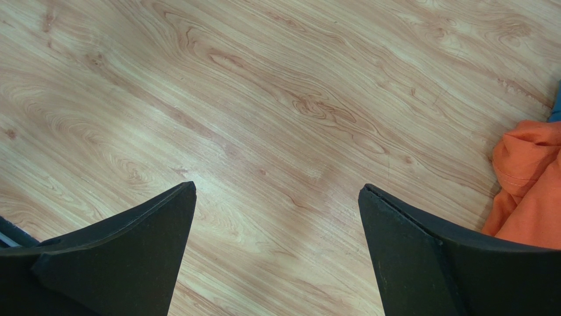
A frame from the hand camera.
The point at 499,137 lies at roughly 33.7 cm from the camera.
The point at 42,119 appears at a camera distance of 40.2 cm.
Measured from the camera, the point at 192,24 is 37.1 cm away.
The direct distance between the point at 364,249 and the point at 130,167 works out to 33.4 cm.
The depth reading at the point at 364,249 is 36.1 cm.
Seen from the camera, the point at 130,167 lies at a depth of 39.0 cm.
